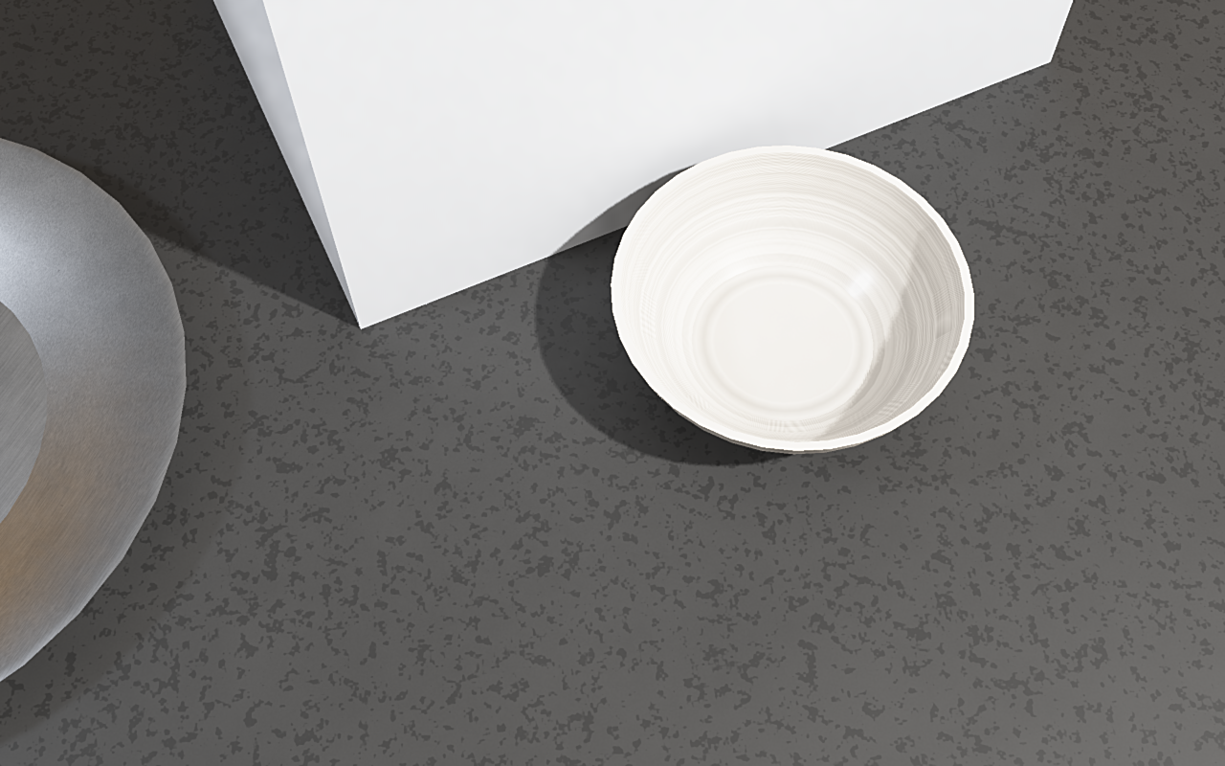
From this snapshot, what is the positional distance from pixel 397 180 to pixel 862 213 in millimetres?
171

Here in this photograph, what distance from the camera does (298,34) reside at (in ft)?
1.363

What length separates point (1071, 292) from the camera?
1.814 feet

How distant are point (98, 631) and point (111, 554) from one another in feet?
0.093

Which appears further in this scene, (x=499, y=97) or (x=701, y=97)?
(x=701, y=97)

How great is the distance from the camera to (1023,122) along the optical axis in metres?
0.592

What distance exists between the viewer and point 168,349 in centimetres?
52.1

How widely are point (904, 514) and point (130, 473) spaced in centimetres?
26.3

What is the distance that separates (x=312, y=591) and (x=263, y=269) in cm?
13.3

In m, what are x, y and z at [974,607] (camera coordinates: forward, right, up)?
(0.492, 0.120, -0.074)

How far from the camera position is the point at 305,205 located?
1.878ft

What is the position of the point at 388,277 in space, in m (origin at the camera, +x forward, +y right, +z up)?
(0.528, -0.080, 0.038)

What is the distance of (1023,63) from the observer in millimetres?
600

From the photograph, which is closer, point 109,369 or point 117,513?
point 117,513

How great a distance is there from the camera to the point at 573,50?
472 millimetres

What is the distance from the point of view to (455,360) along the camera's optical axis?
54.1 cm

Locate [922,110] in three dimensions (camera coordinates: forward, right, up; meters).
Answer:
(0.595, 0.124, 0.109)

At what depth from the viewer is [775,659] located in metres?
0.484

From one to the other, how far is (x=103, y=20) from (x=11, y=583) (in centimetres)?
25.7

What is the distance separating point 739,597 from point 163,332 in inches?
8.74
